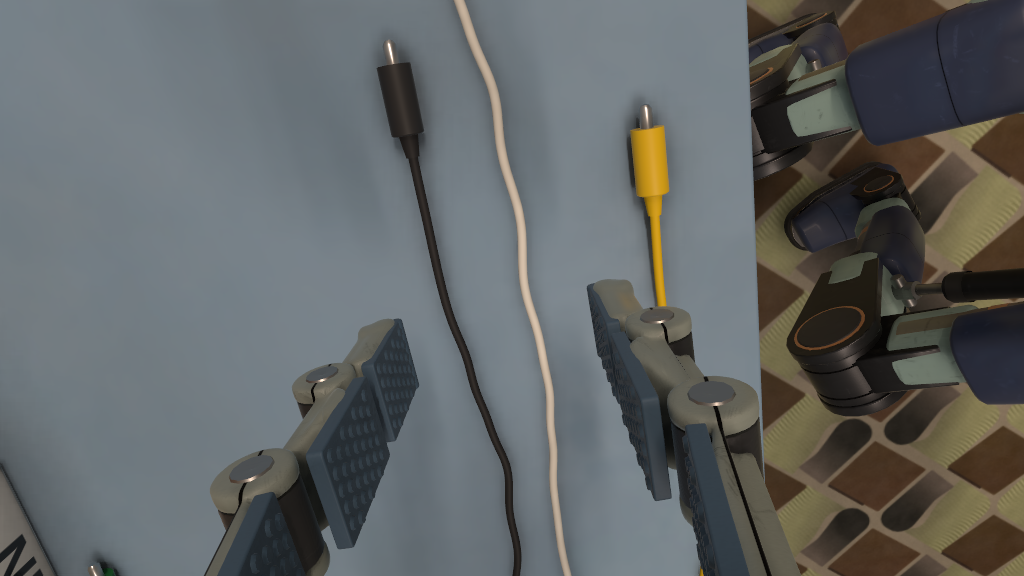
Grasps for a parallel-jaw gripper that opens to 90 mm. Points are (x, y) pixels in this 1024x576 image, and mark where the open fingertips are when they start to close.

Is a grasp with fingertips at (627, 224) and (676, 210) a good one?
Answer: Yes

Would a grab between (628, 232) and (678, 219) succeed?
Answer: Yes

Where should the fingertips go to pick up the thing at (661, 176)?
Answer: [[610, 215], [691, 202]]

